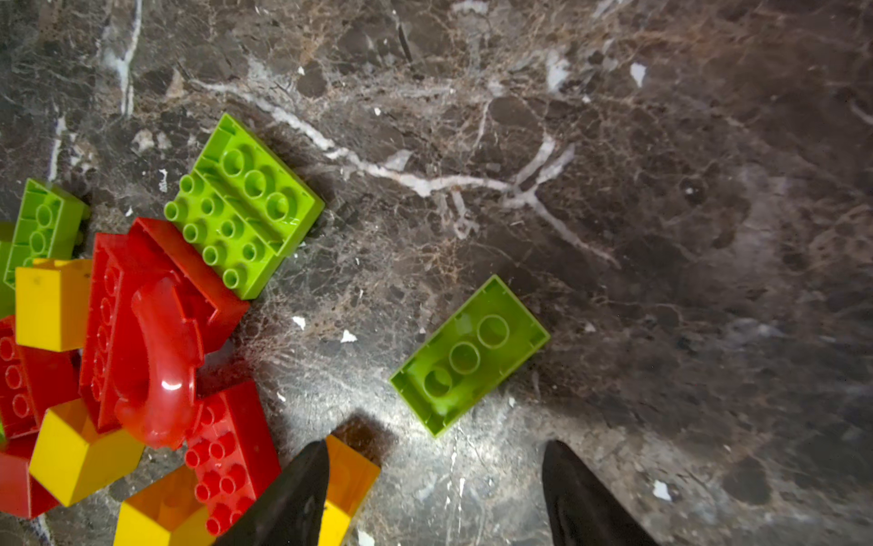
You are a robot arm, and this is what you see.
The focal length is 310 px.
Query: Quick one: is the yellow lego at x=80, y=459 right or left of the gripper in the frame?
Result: left
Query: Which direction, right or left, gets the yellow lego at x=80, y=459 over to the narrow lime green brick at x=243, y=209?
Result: right
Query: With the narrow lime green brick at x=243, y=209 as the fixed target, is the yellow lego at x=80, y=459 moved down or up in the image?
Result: up
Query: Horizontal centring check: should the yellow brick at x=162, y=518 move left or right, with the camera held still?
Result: right
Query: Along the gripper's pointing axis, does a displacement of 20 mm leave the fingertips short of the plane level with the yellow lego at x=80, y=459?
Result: Yes
